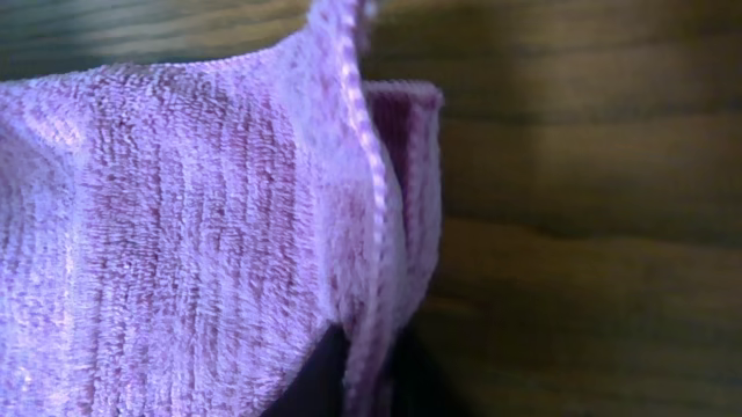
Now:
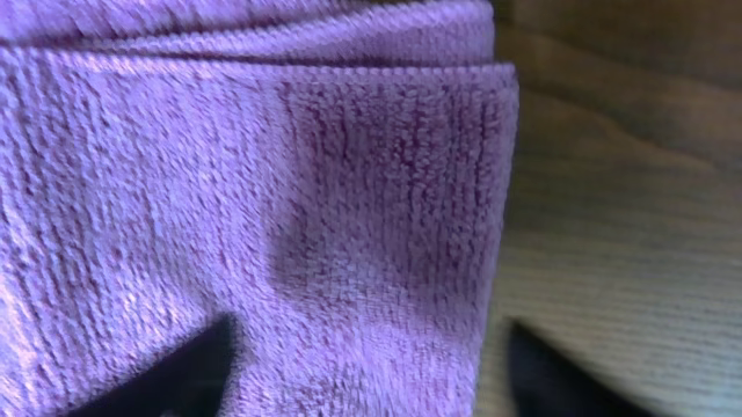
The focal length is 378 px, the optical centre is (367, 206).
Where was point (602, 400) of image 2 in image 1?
on the gripper
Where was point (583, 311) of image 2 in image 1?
out of view
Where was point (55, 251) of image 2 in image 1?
out of view
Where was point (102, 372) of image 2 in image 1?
out of view
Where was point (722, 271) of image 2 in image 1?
out of view
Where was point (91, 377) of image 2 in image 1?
out of view
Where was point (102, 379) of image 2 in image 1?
out of view
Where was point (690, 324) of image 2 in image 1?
out of view
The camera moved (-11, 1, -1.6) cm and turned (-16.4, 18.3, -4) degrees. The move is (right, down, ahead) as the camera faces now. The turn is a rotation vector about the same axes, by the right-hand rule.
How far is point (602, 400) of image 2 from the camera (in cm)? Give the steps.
Same point in image 1: it moves with the camera, so can't triangulate
Estimated depth: about 5.8 cm
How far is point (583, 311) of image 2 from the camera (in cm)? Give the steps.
Same point in image 1: out of view, so can't triangulate
Estimated depth: about 12.6 cm
